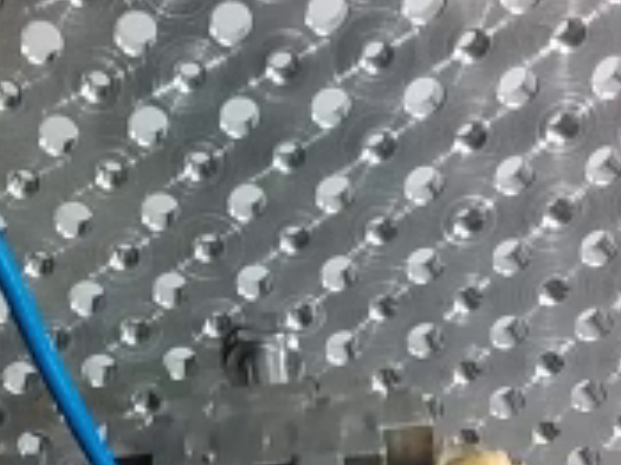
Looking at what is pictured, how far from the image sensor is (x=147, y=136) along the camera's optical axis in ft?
0.774

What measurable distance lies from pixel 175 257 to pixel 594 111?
98mm

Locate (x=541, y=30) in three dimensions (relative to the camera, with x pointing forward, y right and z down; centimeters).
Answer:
(23.6, 4.8, -4.2)

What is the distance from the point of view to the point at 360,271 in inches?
9.97

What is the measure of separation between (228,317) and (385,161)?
52 millimetres

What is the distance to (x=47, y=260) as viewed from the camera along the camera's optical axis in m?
0.245

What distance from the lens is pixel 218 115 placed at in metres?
0.235

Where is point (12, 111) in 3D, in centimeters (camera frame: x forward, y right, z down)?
(23.1, -6.5, -2.6)

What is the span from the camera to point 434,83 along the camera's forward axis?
0.780ft

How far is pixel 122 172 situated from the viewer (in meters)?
0.239

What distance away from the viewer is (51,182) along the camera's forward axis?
0.238 metres

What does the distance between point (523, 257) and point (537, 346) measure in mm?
24

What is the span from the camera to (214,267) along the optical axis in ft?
0.818

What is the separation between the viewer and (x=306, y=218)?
0.810ft

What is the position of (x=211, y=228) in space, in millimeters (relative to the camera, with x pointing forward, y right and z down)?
(246, -23, -1)

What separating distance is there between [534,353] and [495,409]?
0.060 ft

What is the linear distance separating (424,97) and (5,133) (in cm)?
9.1

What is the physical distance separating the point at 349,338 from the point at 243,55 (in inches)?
2.90
